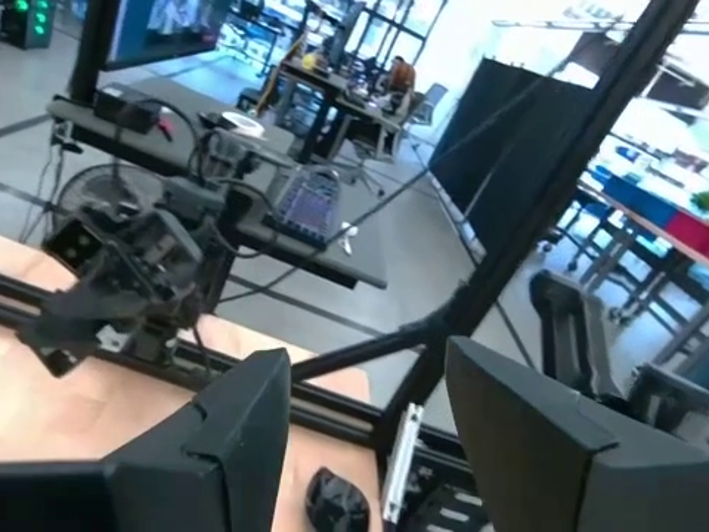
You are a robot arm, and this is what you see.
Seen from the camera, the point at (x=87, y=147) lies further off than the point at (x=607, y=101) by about 51.0 centimeters.
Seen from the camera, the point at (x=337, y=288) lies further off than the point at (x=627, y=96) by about 243.9 centimeters.
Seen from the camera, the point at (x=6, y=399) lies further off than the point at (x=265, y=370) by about 42.1 centimeters.
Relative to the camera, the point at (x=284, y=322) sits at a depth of 238.5 centimeters.
